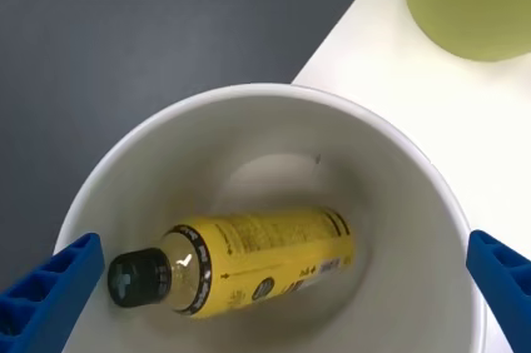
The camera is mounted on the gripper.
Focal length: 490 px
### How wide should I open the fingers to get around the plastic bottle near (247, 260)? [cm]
I'd put it at 6 cm.

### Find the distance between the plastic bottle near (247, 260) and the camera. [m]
Roughly 0.31 m from the viewpoint.

